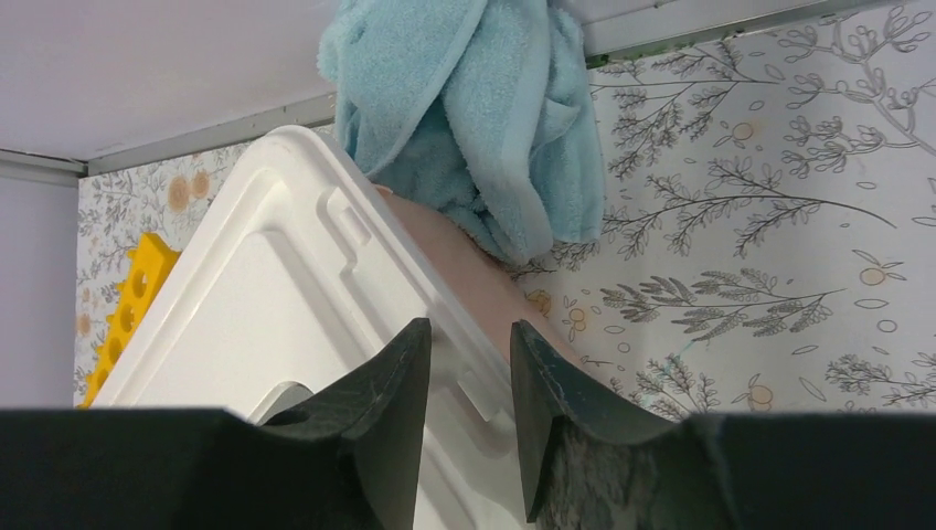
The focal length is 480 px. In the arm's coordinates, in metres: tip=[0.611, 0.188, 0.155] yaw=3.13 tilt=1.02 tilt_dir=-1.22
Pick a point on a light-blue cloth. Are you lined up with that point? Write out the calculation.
Light-blue cloth: pixel (466, 129)
Where the gripper would land if it went straight down: (470, 329)
Offset right in the picture ≈ -0.043 m
Offset up in the picture ≈ 0.093 m
Picture right, in the arm's axes = (cos(yaw), sin(yaw)) = (cos(3.13), sin(3.13)) = (-1.000, 0.012)
Picture up, in the arm's axes = (-sin(yaw), cos(yaw)) = (-0.012, -1.000)
Move = offset right × picture right + offset up × picture up = -0.043 × (-1.000, 0.012) + 0.093 × (-0.012, -1.000) = (0.042, -0.094) m
Target = tip + move = (0.611, 0.188) + (0.042, -0.094) = (0.653, 0.094) m
Distance to move = √(0.042² + (-0.094)²) = 0.103 m
Lined up (within 0.02 m)? 0.103 ≥ 0.02, so no
